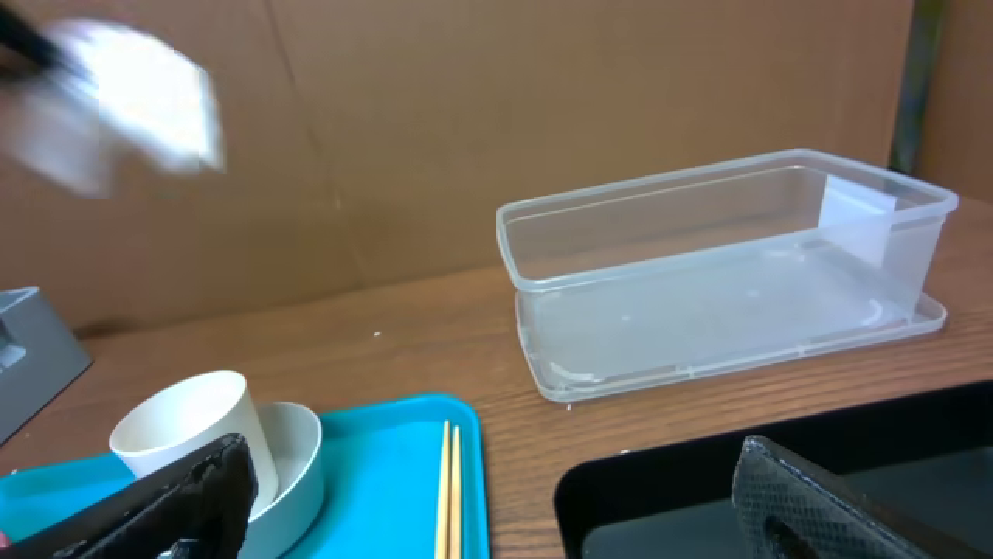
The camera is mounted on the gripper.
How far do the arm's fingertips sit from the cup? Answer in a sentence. From the end effector fingertips to the cup it is 11.5 inches.
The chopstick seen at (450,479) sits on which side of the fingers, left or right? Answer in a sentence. Relative to my fingers, the chopstick seen at (450,479) is on my left.
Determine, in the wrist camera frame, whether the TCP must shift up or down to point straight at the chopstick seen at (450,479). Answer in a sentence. To line up on the chopstick seen at (450,479), the camera view shows the gripper should go down.
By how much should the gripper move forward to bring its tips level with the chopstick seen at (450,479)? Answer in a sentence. Moving straight along its axis, the tool tip reaches the level of the chopstick seen at (450,479) after 6.8 inches.
